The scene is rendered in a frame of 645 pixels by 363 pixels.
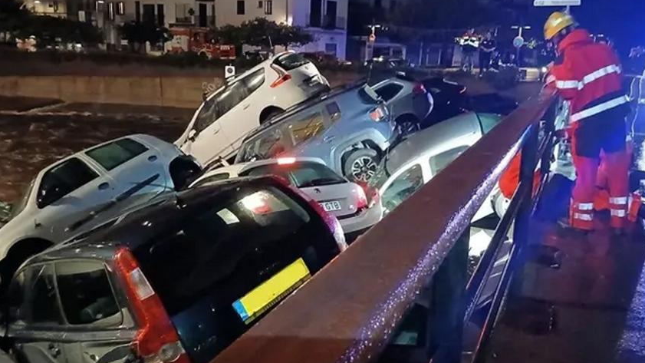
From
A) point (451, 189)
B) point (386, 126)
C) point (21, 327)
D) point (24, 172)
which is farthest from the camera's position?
point (24, 172)

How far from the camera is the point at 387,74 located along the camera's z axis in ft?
46.6

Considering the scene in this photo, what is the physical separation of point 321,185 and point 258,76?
544cm

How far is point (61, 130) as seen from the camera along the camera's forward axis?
939 inches

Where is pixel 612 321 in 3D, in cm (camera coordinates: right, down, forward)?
(143, 69, 322)

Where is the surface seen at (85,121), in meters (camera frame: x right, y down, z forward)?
(-9.38, -2.37, 25.88)

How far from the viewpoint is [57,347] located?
4113 millimetres

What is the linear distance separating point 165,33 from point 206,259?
48.4m

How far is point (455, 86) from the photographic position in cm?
1563

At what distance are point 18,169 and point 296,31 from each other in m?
26.4

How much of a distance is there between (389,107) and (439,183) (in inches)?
358

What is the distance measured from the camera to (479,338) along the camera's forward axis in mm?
2081

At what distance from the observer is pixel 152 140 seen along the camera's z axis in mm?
10547

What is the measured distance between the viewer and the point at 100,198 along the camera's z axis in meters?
9.03

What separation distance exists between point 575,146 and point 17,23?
44781 millimetres

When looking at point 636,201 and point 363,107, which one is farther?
point 363,107

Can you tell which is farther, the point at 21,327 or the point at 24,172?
the point at 24,172

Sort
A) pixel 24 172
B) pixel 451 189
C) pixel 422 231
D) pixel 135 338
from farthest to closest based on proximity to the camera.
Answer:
pixel 24 172 > pixel 135 338 > pixel 451 189 > pixel 422 231

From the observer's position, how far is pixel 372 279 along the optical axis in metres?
1.05

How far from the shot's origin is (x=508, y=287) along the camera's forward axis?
3.38 meters

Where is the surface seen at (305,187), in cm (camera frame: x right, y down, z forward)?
(-21, 8, 805)

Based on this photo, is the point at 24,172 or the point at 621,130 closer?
the point at 621,130

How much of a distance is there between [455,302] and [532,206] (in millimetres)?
2568
